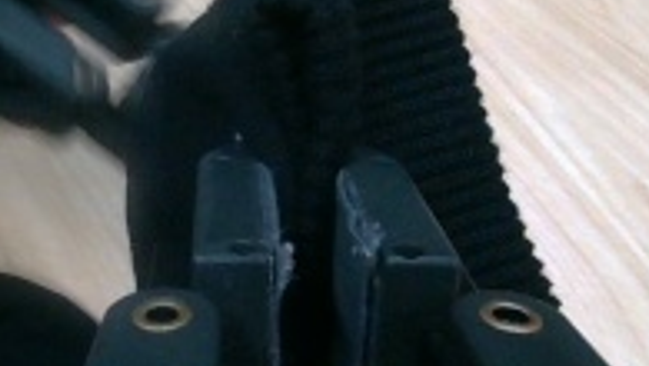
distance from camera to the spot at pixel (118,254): 23.6 cm
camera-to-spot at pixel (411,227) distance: 8.1 cm
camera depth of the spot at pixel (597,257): 25.7 cm
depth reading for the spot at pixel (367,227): 8.2 cm
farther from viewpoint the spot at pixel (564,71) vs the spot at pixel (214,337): the spot at pixel (564,71)
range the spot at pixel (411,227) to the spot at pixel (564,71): 24.6 cm
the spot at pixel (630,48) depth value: 31.9 cm
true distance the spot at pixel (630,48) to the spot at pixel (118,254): 22.6 cm
